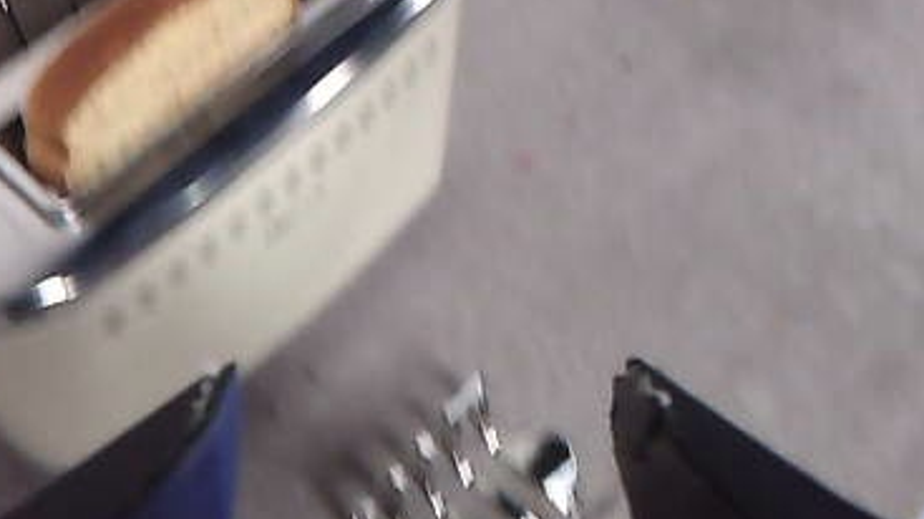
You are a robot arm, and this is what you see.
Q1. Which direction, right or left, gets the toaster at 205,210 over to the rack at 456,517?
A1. Right.

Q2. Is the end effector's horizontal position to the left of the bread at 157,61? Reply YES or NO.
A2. NO.

